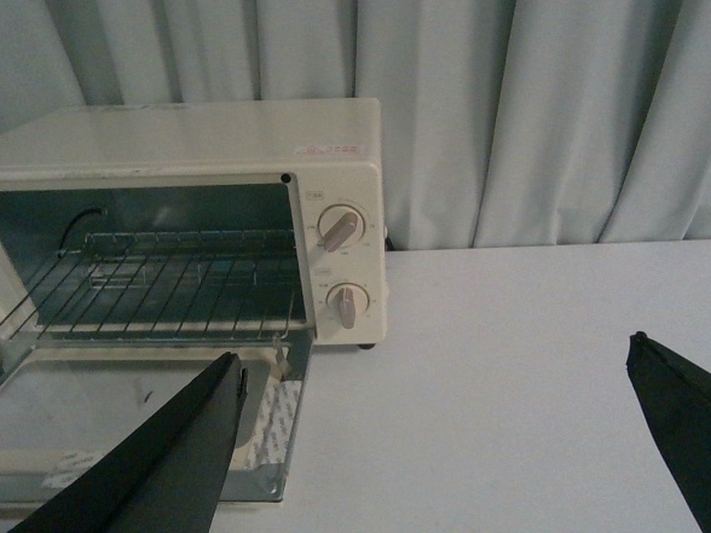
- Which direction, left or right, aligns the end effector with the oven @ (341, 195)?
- Left
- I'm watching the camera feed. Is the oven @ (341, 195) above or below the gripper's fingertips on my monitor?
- Above
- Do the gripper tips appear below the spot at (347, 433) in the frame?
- No
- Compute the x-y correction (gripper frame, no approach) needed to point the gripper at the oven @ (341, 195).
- 3.5 cm left, 7.8 cm down
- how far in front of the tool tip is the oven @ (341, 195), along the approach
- About 26.0 cm
